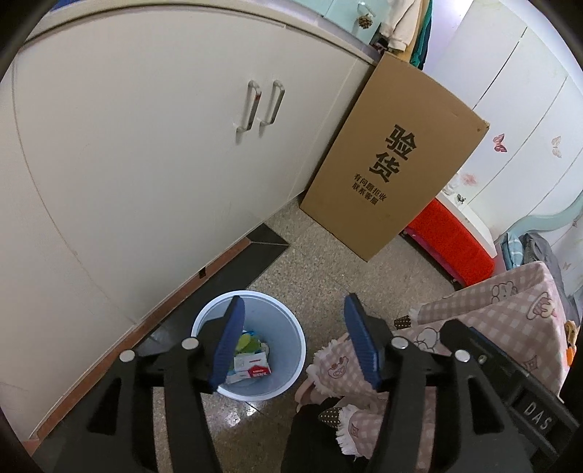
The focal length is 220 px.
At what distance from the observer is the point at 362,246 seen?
102.0 cm

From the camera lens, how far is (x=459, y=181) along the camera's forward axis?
3.423 ft

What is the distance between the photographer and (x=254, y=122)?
39.2 centimetres

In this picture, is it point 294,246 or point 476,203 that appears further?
point 476,203

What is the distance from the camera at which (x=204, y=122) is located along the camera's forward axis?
0.945ft

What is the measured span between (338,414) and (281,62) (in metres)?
0.657

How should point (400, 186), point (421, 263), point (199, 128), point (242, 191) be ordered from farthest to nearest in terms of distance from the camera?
point (421, 263) > point (400, 186) > point (242, 191) > point (199, 128)

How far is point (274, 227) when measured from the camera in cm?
97.4

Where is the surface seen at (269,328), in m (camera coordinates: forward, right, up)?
(0.576, -0.066, -0.230)

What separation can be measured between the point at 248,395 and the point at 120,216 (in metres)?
0.400

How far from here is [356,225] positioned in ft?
3.209

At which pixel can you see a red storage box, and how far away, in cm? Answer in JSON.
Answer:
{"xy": [448, 240], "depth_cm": 107.7}

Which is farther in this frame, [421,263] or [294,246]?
[421,263]

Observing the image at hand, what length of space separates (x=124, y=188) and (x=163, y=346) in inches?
21.00

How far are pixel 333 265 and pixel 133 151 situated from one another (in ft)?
2.842

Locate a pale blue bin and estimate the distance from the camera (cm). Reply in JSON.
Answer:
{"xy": [288, 328], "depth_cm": 50.4}

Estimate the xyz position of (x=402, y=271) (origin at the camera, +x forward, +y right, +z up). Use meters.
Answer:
(1.110, 0.593, -0.155)

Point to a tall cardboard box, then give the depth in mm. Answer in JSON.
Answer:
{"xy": [394, 160], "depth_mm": 721}

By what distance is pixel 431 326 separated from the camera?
0.978 feet

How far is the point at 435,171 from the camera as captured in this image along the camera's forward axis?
65.1 cm
